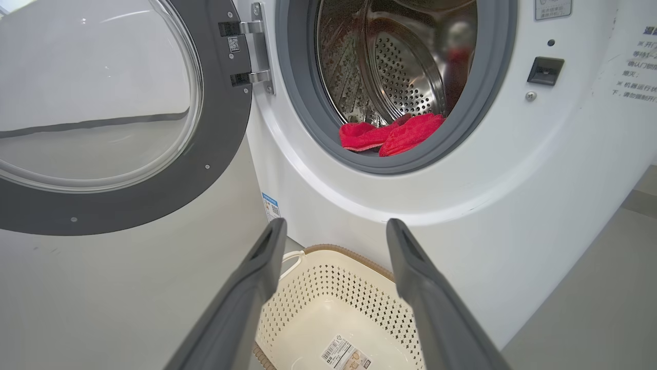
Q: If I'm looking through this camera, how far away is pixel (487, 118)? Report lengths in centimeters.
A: 26.1 cm, roughly.
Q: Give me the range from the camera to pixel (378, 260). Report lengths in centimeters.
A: It's 46.9 cm away.
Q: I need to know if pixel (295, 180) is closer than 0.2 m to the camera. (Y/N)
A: N
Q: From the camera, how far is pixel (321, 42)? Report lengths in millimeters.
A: It's 450 mm away.
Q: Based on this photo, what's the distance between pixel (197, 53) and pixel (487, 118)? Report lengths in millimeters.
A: roughly 395 mm
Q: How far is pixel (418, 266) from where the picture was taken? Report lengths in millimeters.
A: Pixel (418, 266) sits about 80 mm away.
